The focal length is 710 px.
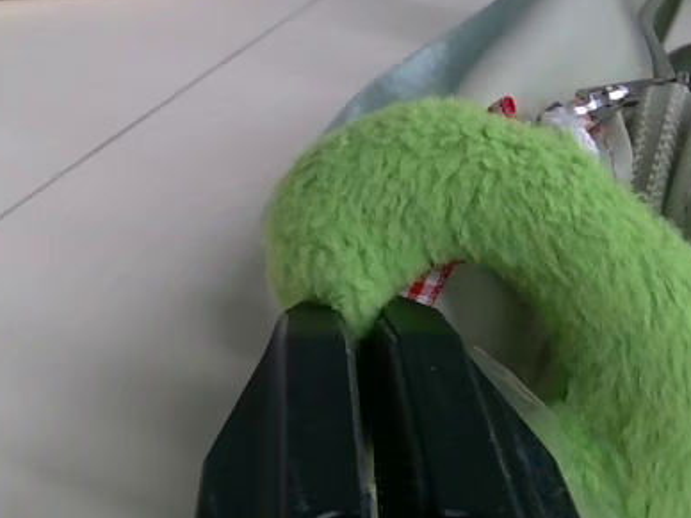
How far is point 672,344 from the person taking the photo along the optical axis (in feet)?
0.28

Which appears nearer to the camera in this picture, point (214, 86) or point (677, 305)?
point (677, 305)

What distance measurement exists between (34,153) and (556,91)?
0.873ft

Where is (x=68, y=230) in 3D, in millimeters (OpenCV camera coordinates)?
(-116, -12, 286)

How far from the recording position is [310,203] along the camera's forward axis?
0.09 meters

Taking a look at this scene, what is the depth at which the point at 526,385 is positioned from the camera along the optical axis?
96 mm

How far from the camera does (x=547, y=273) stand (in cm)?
8.8

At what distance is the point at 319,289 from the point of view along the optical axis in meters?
0.09

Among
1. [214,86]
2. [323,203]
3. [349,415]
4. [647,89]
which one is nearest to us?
[349,415]

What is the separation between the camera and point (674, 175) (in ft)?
0.38

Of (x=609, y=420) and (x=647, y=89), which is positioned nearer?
(x=609, y=420)

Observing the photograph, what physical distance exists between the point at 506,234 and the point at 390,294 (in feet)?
0.05

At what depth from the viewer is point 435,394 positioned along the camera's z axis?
2.90 inches

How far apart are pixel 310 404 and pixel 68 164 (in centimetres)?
28.6

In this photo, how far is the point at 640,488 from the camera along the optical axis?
0.281 ft

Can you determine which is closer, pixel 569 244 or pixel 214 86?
pixel 569 244

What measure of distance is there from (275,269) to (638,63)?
0.322 feet

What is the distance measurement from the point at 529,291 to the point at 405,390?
0.03 meters

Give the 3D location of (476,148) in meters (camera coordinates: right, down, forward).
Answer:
(0.017, -0.014, 0.092)

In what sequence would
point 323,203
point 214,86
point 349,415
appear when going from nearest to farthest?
1. point 349,415
2. point 323,203
3. point 214,86

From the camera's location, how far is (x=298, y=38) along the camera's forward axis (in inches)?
18.08

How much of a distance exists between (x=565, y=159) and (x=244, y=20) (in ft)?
1.37

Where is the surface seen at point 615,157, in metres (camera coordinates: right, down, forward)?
(0.042, -0.016, 0.113)
